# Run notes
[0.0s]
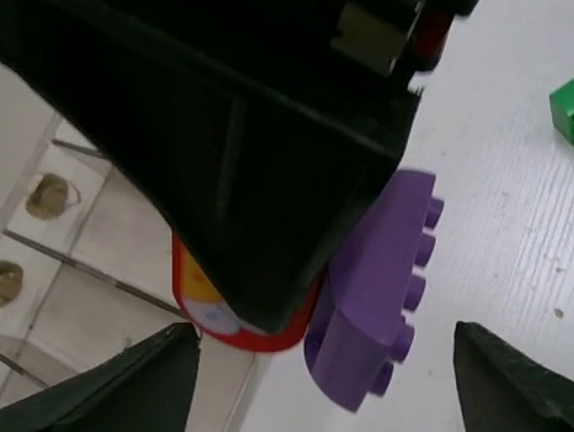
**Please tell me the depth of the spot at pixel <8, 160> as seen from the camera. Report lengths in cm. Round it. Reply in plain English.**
The distance between the lens and the spot at pixel <8, 160> is 55 cm.

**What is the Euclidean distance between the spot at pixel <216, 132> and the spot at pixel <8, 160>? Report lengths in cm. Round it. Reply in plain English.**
In the real scene, the spot at pixel <216, 132> and the spot at pixel <8, 160> are separated by 50 cm, point to point.

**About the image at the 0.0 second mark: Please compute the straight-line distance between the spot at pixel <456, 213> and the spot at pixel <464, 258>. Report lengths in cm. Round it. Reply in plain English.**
The real-world distance between the spot at pixel <456, 213> and the spot at pixel <464, 258> is approximately 3 cm.

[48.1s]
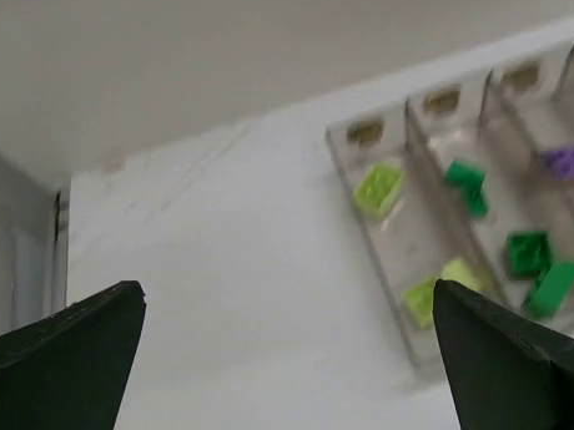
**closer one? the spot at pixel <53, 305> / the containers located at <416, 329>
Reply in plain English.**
When the spot at pixel <53, 305> and the containers located at <416, 329> are compared by distance to the camera, the closer is the containers located at <416, 329>.

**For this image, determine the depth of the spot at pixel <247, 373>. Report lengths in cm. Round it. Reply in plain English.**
From where the picture was taken, the spot at pixel <247, 373> is about 42 cm away.

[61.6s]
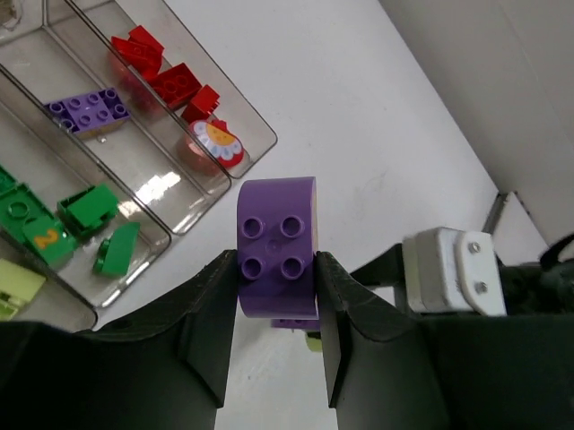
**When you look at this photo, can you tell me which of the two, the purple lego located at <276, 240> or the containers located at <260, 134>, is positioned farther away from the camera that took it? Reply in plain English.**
For the purple lego located at <276, 240> versus the containers located at <260, 134>, the deeper object is the containers.

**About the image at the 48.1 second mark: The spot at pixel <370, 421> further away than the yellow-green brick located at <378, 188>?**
nope

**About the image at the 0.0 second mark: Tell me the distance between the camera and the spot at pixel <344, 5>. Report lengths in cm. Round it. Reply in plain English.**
The distance from the camera to the spot at pixel <344, 5> comes out to 8 cm.

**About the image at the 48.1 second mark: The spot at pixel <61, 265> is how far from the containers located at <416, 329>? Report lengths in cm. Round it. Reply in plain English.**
As the crow flies, the containers located at <416, 329> to the spot at pixel <61, 265> is 38 cm.

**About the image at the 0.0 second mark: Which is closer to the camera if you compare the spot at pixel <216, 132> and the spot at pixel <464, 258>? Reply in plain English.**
Of the spot at pixel <216, 132> and the spot at pixel <464, 258>, the one in front from the camera's view is the spot at pixel <216, 132>.

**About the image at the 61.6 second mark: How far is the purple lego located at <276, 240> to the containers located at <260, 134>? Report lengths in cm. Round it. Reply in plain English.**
The direct distance between the purple lego located at <276, 240> and the containers located at <260, 134> works out to 27 cm.

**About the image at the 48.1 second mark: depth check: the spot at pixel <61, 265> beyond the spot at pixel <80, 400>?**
yep

